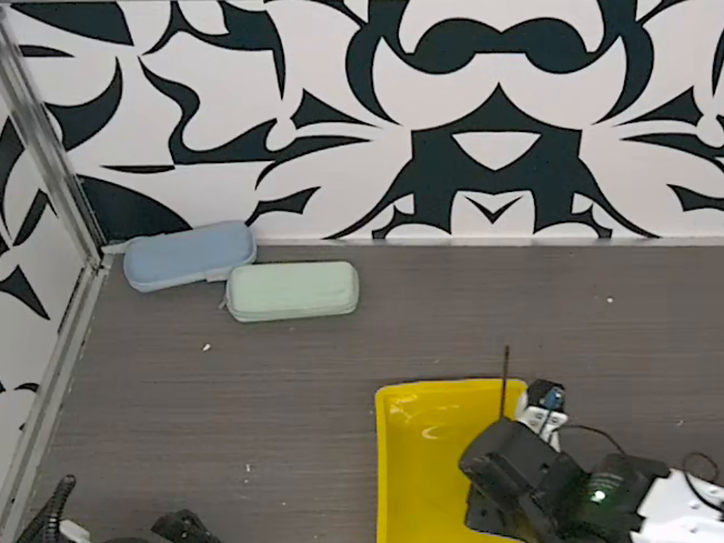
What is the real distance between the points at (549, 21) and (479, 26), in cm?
8.5
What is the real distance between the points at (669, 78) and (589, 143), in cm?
13.3
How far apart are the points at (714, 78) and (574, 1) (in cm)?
22.0
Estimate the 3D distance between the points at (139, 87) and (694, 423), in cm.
82.2
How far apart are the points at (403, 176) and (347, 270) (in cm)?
15.8
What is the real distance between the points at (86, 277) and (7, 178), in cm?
23.5
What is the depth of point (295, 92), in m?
1.089
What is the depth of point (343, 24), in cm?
101.2
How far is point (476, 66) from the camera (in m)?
1.063
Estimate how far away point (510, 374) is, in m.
0.920
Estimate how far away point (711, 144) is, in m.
1.164
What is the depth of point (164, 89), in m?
1.083
